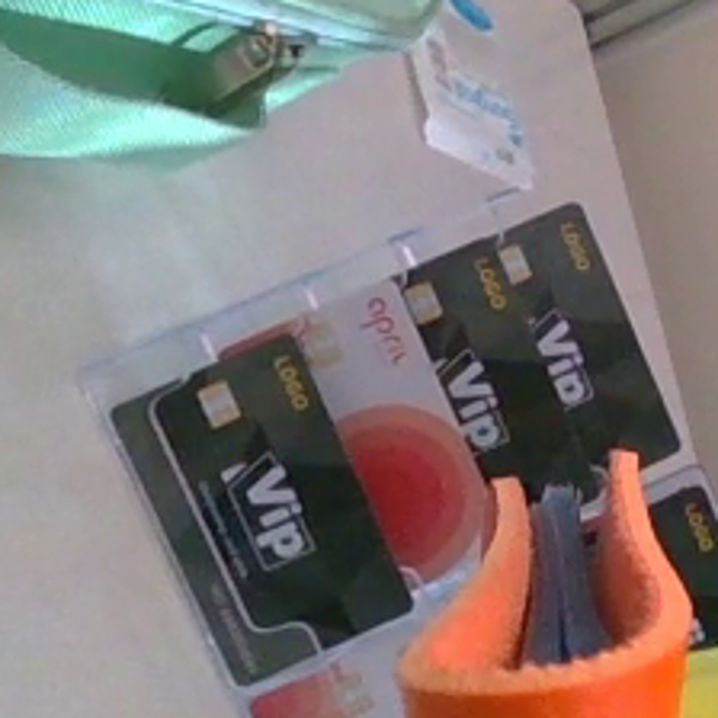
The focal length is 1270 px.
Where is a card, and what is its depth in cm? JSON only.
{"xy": [588, 344], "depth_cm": 38.9}
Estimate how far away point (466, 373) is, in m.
0.37
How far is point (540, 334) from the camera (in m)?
0.38
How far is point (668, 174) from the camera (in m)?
0.87
